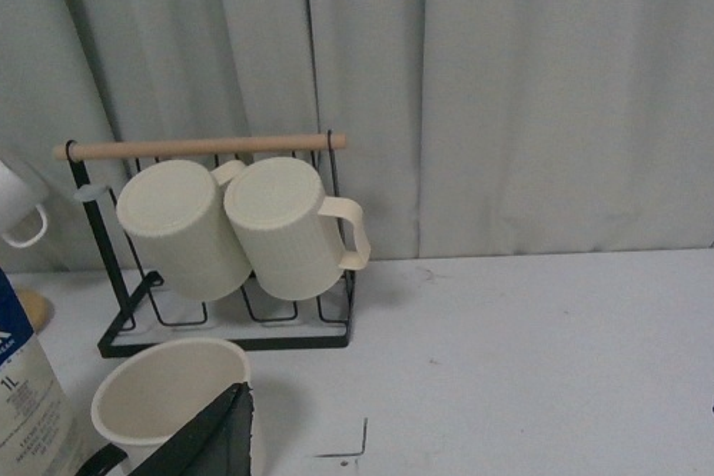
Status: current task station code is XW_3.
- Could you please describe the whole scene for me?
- A black wire rack with a wooden bar stands on a white surface, with two cream mugs tilted upside down on it and part of a white mug visible at the left edge. In front are an upright cream cup and part of a blue and white carton, with dark gripper parts at the bottom of the view. A pale grey curtain hangs behind everything.
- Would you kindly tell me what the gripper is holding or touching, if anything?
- Its dark fingers are at the cream cup in the foreground, but I can't tell whether they are actually gripping it.
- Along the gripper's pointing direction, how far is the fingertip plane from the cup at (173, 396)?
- 8.5 inches.
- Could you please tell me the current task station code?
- It is XW_3.
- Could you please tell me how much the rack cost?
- I'm sorry, but I can't tell the rack's price from a photo.
